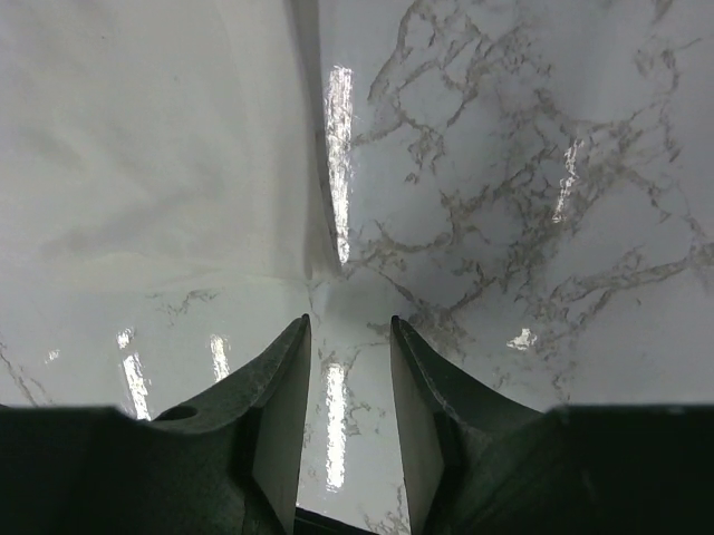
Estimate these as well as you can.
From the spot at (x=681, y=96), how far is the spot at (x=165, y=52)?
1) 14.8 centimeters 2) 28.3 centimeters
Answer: 1
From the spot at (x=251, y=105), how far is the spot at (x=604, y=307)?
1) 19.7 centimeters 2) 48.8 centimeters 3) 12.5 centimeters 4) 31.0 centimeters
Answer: 3
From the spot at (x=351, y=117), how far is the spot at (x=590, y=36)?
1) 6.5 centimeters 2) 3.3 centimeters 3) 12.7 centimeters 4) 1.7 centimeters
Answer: 1
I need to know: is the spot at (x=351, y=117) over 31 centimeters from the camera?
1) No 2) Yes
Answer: 1
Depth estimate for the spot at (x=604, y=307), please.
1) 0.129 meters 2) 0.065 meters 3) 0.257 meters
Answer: 1
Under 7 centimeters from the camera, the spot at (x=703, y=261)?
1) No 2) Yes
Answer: 1
